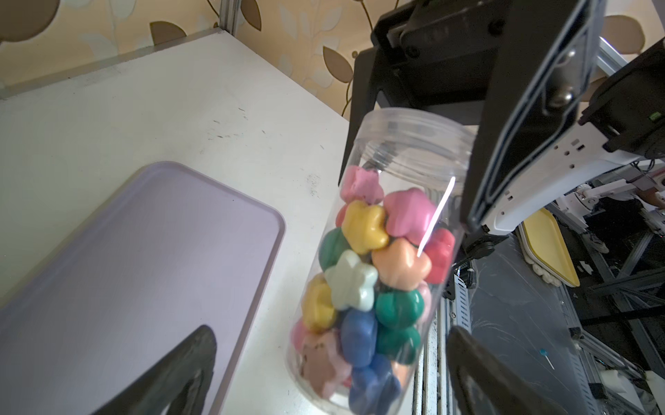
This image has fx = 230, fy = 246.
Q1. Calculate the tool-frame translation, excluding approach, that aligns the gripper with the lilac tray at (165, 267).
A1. 21.1 cm left / 10.9 cm down

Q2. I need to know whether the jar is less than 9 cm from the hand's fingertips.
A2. yes

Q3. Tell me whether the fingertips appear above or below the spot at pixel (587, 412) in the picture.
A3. above

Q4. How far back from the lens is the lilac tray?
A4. 29.4 cm

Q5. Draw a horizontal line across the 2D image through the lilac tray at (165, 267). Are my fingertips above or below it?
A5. below

